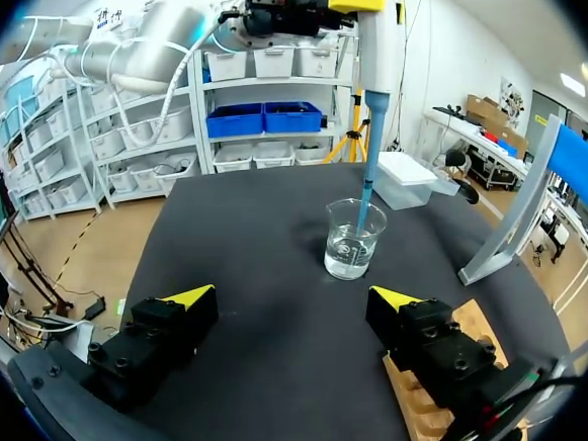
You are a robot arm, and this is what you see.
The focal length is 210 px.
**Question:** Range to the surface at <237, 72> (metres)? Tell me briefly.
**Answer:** Depth: 1.16 m.

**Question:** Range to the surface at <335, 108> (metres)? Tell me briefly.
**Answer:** Depth: 1.85 m.

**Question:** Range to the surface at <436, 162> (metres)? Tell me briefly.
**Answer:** Depth: 2.11 m.

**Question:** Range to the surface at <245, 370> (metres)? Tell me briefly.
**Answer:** Depth: 0.17 m.

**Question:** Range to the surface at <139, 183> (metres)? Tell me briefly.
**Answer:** Depth: 1.54 m.

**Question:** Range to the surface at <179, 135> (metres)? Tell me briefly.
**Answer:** Depth: 1.39 m.

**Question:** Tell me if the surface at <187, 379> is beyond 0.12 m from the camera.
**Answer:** Yep.

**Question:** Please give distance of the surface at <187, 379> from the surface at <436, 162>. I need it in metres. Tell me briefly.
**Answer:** They're about 2.82 m apart.

